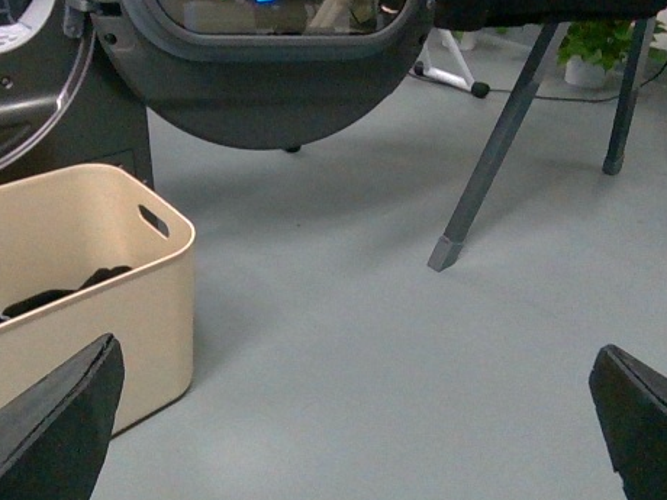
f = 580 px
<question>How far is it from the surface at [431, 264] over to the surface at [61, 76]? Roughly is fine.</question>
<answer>675mm.</answer>
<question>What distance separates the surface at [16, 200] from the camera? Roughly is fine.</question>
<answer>711mm.</answer>
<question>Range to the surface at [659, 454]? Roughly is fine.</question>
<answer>86mm.</answer>
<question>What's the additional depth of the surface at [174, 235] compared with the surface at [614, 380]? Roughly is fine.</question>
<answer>599mm.</answer>
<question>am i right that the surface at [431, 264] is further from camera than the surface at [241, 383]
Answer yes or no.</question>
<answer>Yes.</answer>
